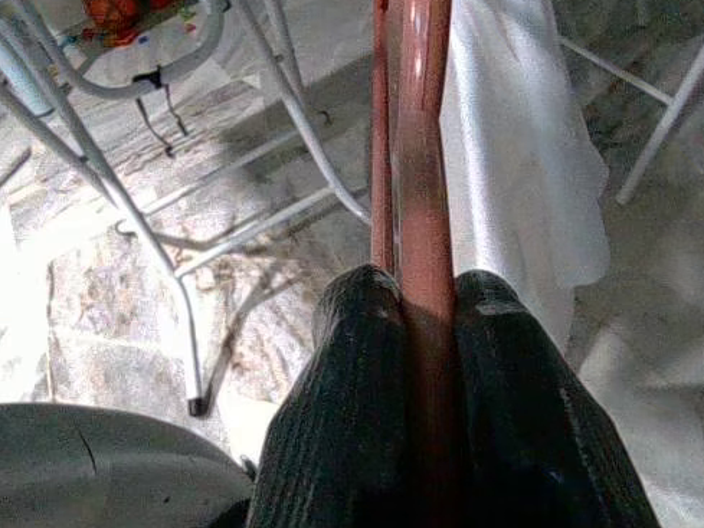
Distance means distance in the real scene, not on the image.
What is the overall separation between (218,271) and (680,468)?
867mm

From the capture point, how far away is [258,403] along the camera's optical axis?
0.956m

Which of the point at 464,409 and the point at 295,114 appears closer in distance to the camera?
the point at 464,409

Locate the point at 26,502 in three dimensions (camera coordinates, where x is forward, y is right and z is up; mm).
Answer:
(303, -167, -123)

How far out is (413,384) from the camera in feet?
0.238

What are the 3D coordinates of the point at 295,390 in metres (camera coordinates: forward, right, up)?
(0.067, -0.006, -0.015)

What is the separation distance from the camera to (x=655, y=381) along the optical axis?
795 mm

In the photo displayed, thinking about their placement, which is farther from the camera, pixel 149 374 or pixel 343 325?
pixel 149 374

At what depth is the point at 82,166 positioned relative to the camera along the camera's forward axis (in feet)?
3.062

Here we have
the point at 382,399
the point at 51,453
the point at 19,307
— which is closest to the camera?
the point at 382,399

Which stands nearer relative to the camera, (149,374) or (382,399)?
(382,399)

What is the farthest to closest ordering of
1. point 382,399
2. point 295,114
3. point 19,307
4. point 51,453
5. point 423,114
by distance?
point 19,307, point 295,114, point 51,453, point 423,114, point 382,399

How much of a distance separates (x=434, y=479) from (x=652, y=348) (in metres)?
0.878

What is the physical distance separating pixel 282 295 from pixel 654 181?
0.690 metres

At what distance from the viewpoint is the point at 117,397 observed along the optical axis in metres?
1.062

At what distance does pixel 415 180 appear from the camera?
9.5 centimetres

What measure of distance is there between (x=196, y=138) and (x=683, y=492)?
4.274 feet

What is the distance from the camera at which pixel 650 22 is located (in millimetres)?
1254

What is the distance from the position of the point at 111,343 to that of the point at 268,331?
33.9 cm

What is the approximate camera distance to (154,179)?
4.790ft

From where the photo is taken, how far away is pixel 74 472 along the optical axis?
32.8 centimetres

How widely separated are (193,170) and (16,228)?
1.598 feet

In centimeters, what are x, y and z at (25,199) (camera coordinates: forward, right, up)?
(158.0, -85.9, 16.9)
